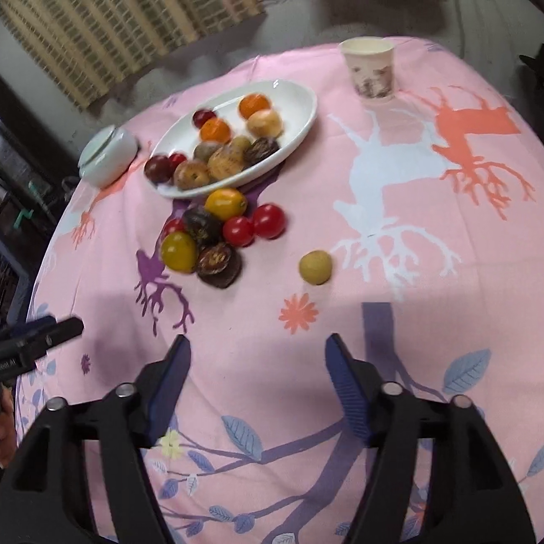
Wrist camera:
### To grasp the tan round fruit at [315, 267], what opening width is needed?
approximately 1.0 inches

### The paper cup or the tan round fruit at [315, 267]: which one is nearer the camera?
the tan round fruit

